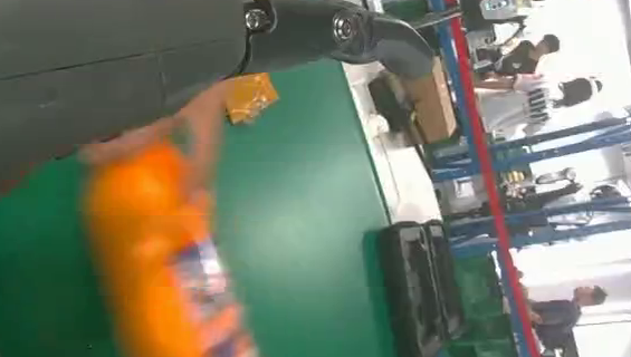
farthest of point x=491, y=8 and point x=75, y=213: point x=491, y=8
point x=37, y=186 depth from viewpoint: 11.7 inches
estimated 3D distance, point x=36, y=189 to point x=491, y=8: 130.4 inches
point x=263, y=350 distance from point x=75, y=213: 9.1 inches
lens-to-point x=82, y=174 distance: 12.9 inches
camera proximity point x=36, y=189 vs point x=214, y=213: point x=36, y=189
